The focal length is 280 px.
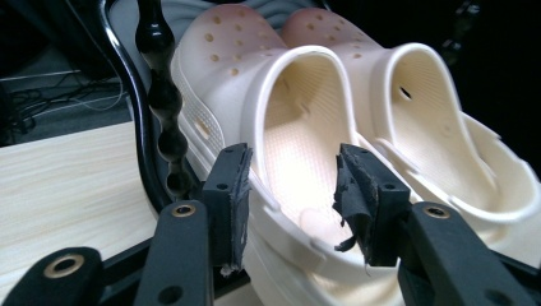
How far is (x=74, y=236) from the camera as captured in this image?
0.299 metres

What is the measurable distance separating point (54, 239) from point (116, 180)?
9.6cm

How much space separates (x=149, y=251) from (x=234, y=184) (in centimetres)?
2.8

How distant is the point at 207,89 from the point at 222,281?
7.14 inches

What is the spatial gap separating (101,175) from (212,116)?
284mm

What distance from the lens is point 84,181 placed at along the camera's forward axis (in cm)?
36.3

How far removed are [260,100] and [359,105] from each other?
8.6 centimetres

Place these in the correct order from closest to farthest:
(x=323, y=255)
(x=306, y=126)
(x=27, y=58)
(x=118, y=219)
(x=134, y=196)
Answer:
(x=323, y=255) → (x=306, y=126) → (x=118, y=219) → (x=134, y=196) → (x=27, y=58)

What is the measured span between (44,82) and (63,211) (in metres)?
1.956

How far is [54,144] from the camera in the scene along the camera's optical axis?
418 millimetres

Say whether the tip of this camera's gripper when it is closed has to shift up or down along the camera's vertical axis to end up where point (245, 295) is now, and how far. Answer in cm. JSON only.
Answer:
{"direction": "down", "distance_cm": 12.9}

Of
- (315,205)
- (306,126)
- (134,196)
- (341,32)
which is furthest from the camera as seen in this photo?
(134,196)

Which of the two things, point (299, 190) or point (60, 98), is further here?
point (60, 98)

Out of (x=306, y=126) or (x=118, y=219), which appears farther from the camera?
(x=118, y=219)

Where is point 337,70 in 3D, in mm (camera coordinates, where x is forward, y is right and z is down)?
(185, 45, -55)

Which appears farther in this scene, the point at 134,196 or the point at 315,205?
the point at 134,196

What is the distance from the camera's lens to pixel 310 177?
0.641 feet

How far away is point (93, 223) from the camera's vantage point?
1.029 feet

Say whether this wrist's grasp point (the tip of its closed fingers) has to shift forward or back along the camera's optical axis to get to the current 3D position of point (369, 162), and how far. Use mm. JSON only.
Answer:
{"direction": "back", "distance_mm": 22}

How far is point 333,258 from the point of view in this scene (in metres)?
0.107

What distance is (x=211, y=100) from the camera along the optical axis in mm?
178

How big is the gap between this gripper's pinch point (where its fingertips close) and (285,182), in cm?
7.9

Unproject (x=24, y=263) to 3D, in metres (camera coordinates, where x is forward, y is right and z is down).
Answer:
(0.272, -0.243, 0.109)

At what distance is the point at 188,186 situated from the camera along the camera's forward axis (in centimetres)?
17.2

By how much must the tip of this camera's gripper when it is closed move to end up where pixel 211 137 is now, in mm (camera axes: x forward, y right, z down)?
(61, -47, -18)

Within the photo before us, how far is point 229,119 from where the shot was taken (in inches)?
6.69

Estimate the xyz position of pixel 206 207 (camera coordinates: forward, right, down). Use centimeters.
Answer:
(7.2, -1.7, 1.4)
